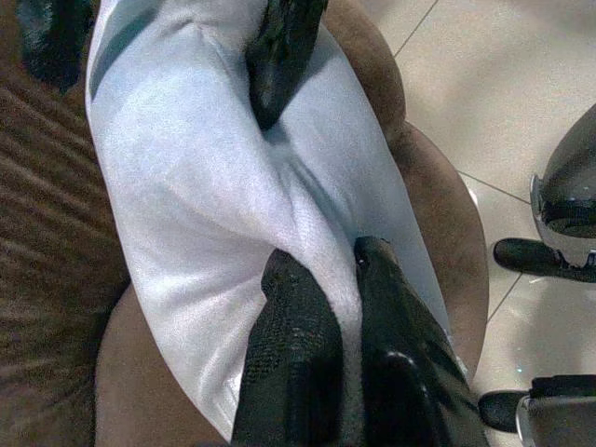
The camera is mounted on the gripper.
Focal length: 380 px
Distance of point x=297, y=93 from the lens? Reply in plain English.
About 11 centimetres.
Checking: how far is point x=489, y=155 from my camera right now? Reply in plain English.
The camera is 85 centimetres from point x=489, y=155.
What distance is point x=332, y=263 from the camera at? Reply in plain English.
Roughly 7 centimetres from the viewpoint.
